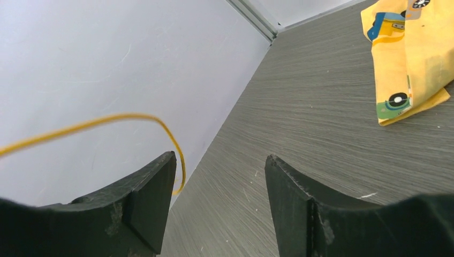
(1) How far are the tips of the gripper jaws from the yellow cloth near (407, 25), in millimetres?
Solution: about 309 mm
